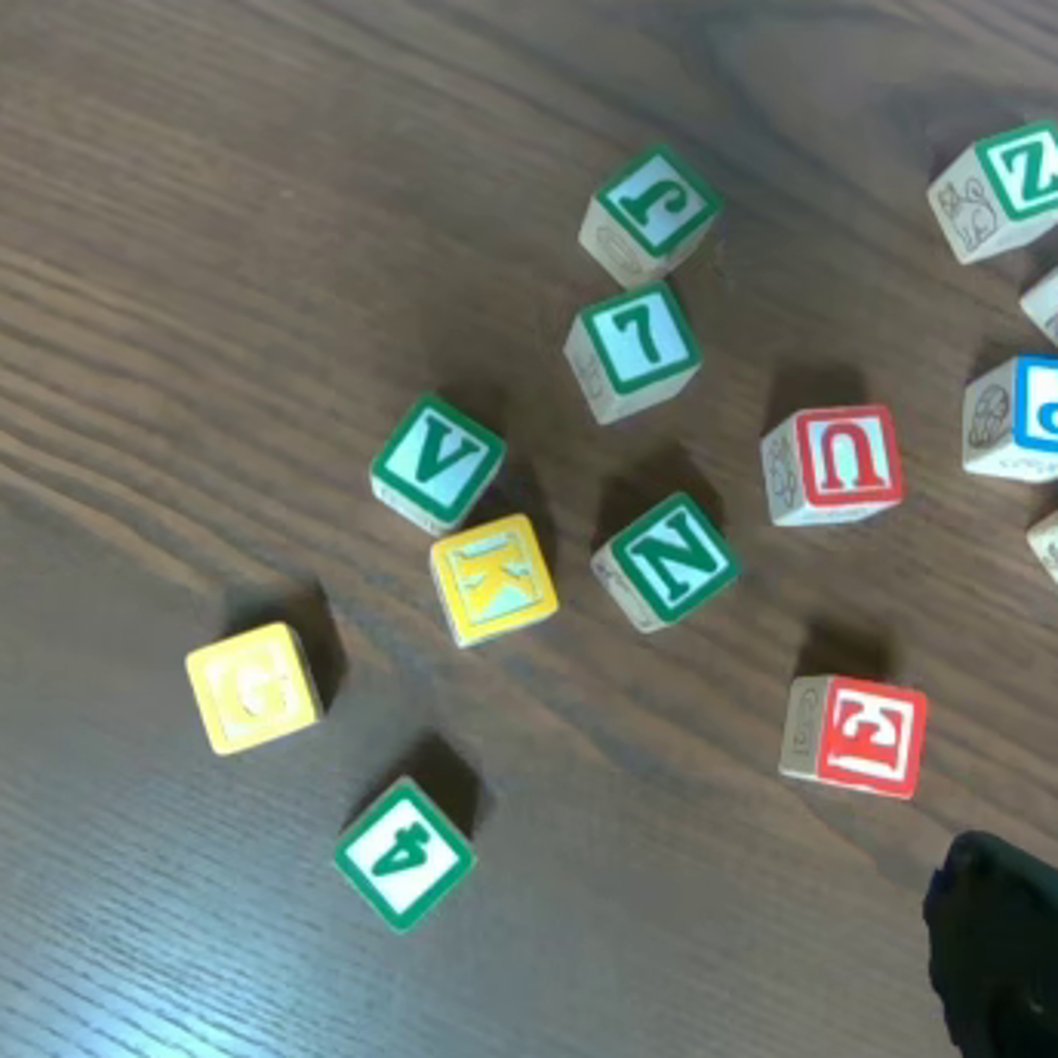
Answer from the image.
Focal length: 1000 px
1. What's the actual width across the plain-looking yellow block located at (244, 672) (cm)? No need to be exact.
3 centimetres
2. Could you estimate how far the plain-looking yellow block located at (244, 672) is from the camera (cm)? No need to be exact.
28 centimetres
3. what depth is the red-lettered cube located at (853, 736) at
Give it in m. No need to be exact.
0.28 metres
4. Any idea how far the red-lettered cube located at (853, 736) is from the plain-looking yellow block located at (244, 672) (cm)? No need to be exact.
17 centimetres
